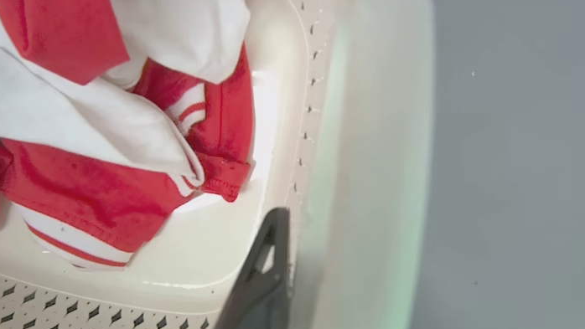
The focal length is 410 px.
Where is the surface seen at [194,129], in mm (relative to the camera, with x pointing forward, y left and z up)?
(218, 51, 18)

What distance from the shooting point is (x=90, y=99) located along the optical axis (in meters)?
0.172

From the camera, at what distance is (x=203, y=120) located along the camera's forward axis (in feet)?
0.711

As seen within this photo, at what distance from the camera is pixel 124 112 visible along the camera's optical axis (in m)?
0.179

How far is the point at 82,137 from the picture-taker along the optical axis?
17.5 cm

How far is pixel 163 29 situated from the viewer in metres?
0.179

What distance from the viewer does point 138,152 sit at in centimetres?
18.9

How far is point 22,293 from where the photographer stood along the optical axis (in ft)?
0.732

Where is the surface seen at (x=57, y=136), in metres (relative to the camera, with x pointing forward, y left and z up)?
(0.174, 0.097, 0.011)

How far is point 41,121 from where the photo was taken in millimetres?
170

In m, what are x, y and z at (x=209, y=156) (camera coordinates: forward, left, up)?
(0.217, 0.044, 0.004)

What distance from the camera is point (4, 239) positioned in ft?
0.746
